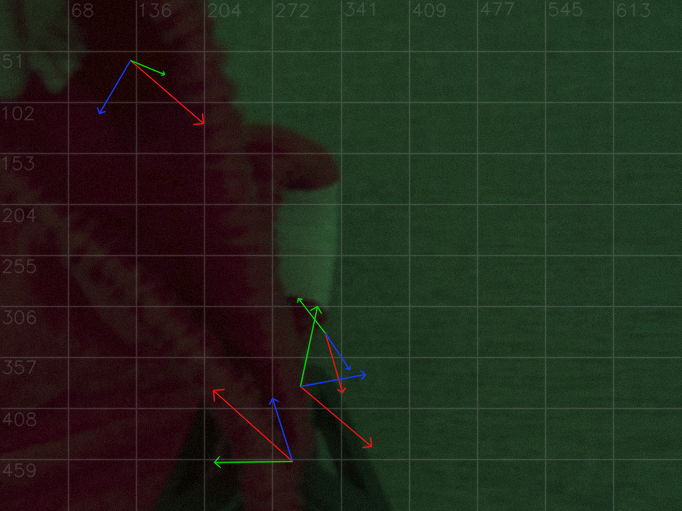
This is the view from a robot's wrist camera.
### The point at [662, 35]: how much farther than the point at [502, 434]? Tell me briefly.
The gap is 1.1 in.

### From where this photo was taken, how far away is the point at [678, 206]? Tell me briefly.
Roughly 6.0 in.

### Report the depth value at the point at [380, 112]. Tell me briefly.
Estimated at 6.2 in.

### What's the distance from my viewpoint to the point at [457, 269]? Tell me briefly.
Somewhere near 5.8 in.

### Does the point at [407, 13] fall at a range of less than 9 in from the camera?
Yep

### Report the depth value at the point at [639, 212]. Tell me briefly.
5.9 in.

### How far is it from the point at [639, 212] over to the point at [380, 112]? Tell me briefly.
Around 2.2 in.

